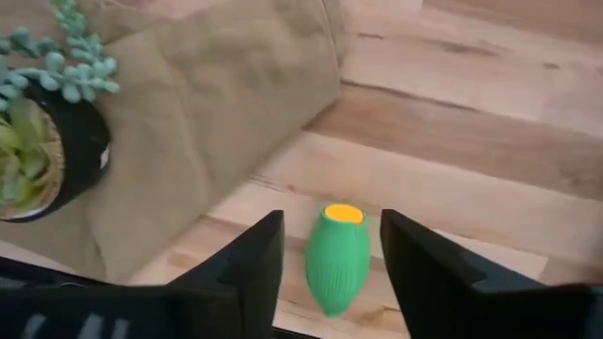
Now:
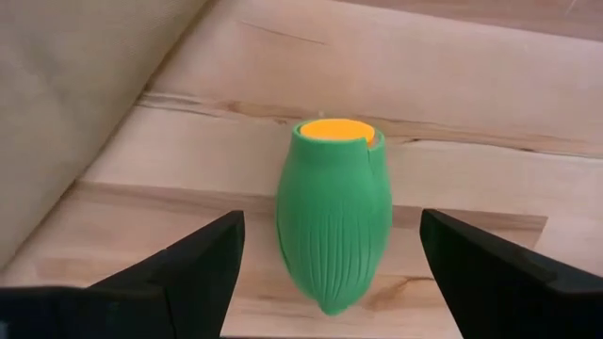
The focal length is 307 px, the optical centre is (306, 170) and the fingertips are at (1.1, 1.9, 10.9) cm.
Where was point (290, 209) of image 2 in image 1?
[313, 250]
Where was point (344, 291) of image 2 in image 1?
[336, 299]
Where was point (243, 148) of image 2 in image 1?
[293, 210]
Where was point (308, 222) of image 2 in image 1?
[321, 258]
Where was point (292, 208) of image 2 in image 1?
[315, 253]
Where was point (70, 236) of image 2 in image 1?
[190, 244]
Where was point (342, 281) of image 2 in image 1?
[335, 293]
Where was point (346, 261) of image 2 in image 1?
[338, 282]
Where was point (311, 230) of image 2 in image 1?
[322, 262]
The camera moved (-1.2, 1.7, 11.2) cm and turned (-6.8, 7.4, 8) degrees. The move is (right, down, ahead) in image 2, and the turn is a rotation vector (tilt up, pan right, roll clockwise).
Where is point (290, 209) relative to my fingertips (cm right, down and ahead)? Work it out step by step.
Same point in image 1: (313, 250)
Lens distortion: small
With the camera's turn undone = (313, 250) rotated by (6.8, -7.4, -8) degrees = (282, 213)
Parallax in x = 282 - 290 = -8 px, too small to triangulate
Depth ≈ 11.6 cm
Right of the camera = (x - centre x) × depth / focal length = (290 - 306) × 11.6 / 307 = -0.6 cm
Down from the camera = (y - centre y) × depth / focal length = (209 - 170) × 11.6 / 307 = 1.5 cm
From the fingertips = (right, down, depth) - fingertips = (-0.6, 1.5, 11.6) - (1.1, 1.9, 10.9) = (-1.7, -0.4, 0.7) cm
Between the fingers? maybe
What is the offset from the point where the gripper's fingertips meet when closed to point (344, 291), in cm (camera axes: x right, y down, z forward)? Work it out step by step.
Same point in image 1: (336, 299)
Lens distortion: small
With the camera's turn undone = (336, 299) rotated by (6.8, -7.4, -8) degrees = (310, 255)
Parallax in y = 255 - 291 = -36 px
Pixels from centre = 255 - 170 = 85 px
Depth = (focal length × move down - pixels from centre × move ahead) / parallax = (307 × 1.7 - 85 × 11.2) / (-36) = (521.9 - 952) / (-36) = -430.1 / (-36) = 11.9 cm
Right of the camera = (x - centre x) × depth / focal length = (344 - 306) × 11.9 / 307 = 1.5 cm
Down from the camera = (y - centre y) × depth / focal length = (291 - 170) × 11.9 / 307 = 4.7 cm
From the fingertips = (right, down, depth) - fingertips = (1.5, 4.7, 11.9) - (1.1, 1.9, 10.9) = (0.4, 2.8, 1.0) cm
Between the fingers? no
